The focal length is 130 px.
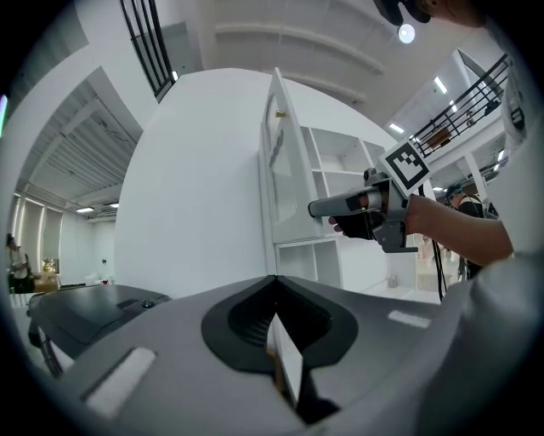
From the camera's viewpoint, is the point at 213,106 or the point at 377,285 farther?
the point at 213,106

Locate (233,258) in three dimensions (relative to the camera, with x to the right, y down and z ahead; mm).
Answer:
(-220, 229, 668)

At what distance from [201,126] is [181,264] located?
102.0 centimetres

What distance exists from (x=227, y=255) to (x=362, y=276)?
924mm

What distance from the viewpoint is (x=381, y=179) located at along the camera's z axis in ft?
0.492

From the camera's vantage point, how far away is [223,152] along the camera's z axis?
79.8 cm

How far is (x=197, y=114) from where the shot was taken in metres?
0.852

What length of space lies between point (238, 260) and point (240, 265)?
0.029m

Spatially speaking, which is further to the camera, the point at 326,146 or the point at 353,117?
the point at 353,117

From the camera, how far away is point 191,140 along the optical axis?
2.584 feet

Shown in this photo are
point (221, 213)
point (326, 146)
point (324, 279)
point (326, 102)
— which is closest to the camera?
point (324, 279)

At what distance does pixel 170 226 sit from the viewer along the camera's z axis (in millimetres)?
647

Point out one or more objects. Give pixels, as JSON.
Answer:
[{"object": "door", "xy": [285, 169]}]

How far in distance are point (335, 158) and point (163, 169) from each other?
4.276 ft

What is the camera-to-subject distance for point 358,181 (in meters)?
0.723

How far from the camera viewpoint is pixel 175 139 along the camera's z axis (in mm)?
772

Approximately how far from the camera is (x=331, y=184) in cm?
73.4

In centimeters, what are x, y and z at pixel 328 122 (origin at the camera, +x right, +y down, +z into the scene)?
(54.9, -94.5, 105.7)
